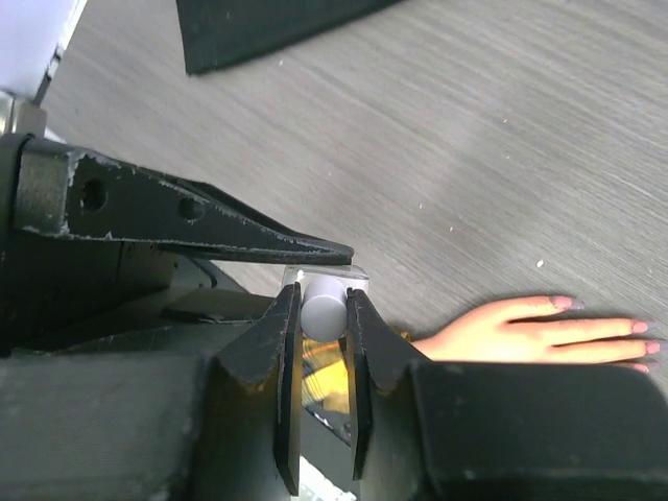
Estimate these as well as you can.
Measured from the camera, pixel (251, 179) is 42.5 centimeters away.
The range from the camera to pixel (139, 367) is 3.4 centimeters.
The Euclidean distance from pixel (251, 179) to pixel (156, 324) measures 31.4 centimeters.
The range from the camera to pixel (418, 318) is 38.1 centimeters.
